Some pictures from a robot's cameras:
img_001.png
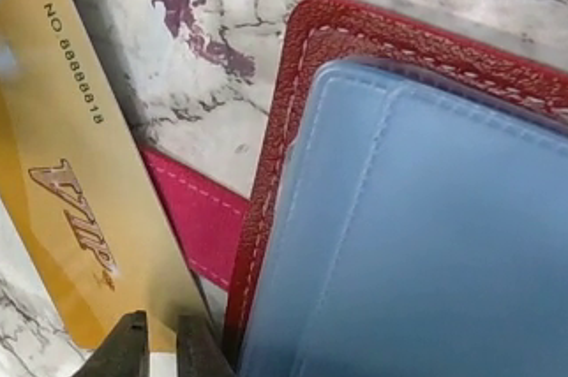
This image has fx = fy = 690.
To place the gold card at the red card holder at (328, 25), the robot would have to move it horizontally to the right in the image.
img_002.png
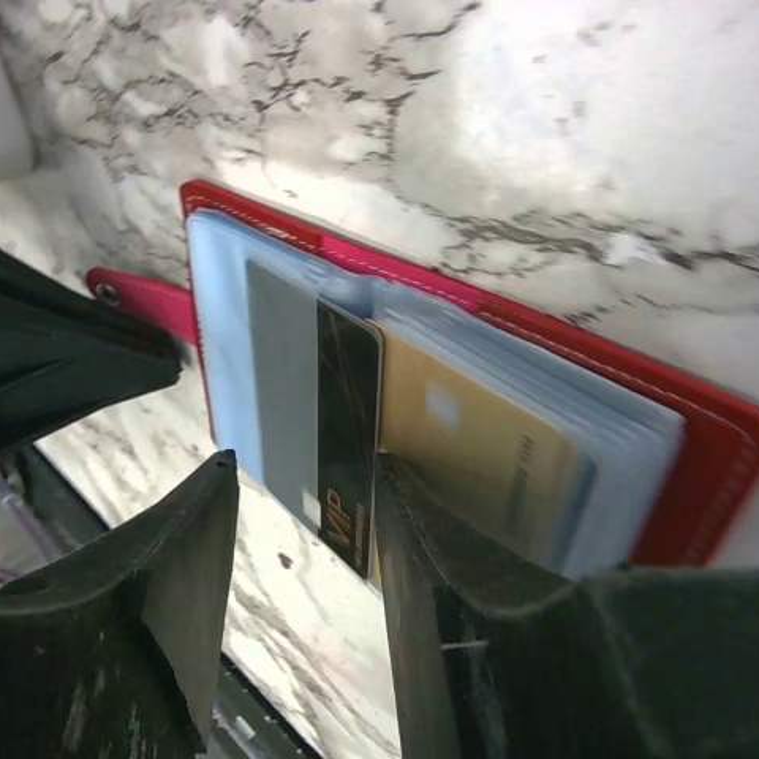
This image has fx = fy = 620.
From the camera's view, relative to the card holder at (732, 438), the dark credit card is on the left.
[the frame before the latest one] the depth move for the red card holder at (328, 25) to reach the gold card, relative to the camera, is farther
